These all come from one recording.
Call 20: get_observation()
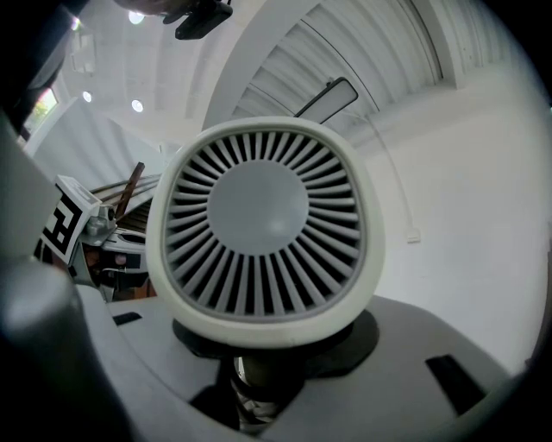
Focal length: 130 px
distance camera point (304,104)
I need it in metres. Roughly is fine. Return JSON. {"estimate_m": 0.85}
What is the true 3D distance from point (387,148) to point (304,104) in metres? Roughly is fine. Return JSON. {"estimate_m": 0.73}
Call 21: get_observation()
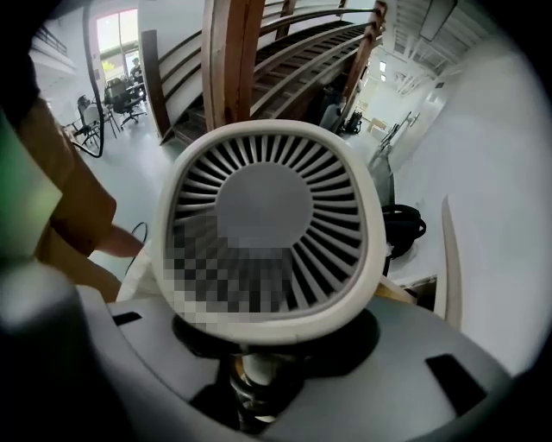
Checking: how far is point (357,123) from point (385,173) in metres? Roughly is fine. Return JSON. {"estimate_m": 1.37}
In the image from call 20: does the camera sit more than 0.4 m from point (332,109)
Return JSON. {"estimate": true}
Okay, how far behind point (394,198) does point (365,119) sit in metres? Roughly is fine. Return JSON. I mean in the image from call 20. {"estimate_m": 0.23}
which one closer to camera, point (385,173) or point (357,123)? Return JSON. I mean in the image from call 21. {"estimate": "point (385,173)"}
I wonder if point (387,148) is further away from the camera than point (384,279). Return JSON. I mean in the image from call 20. {"estimate": true}
